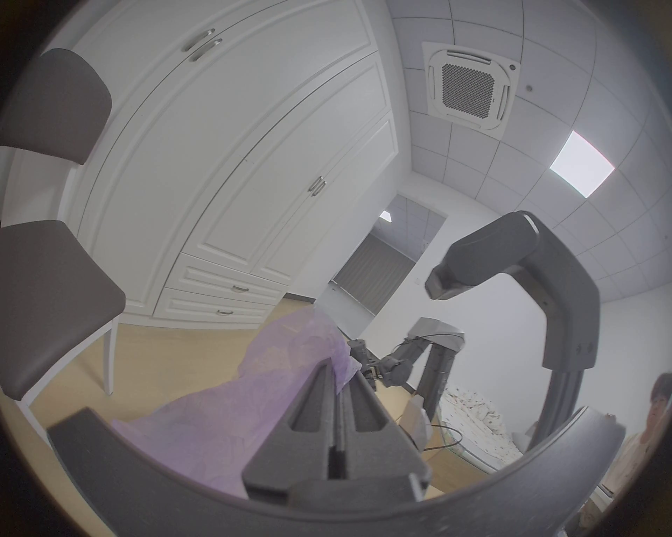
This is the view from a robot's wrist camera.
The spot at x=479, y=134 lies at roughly 134.3 centimetres from the camera.
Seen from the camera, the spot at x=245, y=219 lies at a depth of 73.8 centimetres.
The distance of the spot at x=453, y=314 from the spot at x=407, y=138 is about 249.3 centimetres.
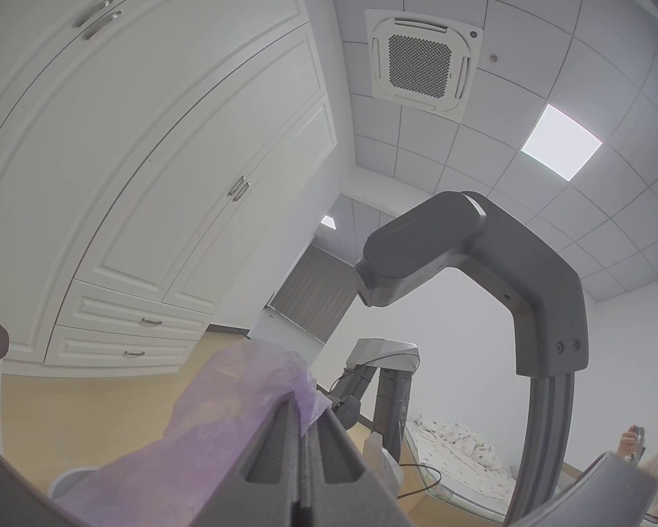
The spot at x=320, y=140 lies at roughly 123.5 centimetres from the camera.
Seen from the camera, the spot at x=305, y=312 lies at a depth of 535.1 centimetres.
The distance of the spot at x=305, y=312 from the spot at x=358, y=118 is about 422.7 centimetres.
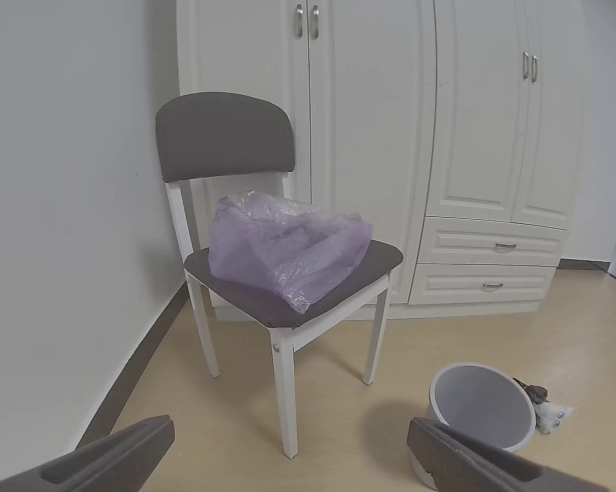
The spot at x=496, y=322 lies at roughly 100.8 centimetres from the camera.
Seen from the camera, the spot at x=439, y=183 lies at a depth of 84.8 centimetres.
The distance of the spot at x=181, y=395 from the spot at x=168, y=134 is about 71.3 centimetres.
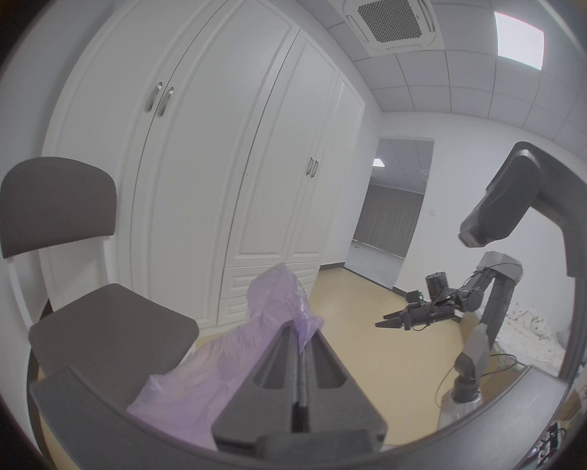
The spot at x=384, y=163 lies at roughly 439.1 centimetres from the camera.
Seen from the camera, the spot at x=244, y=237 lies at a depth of 79.0 centimetres.
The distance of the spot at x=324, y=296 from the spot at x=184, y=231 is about 147.4 centimetres.
